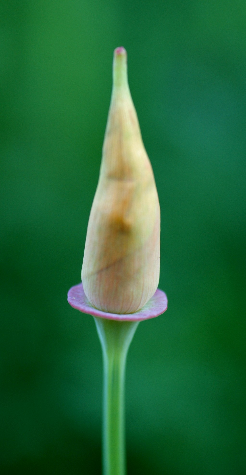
Question: What is the real-world size of the pink receptacle disc located at 138,316 at its longest? [millimetres]
Answer: 11 millimetres

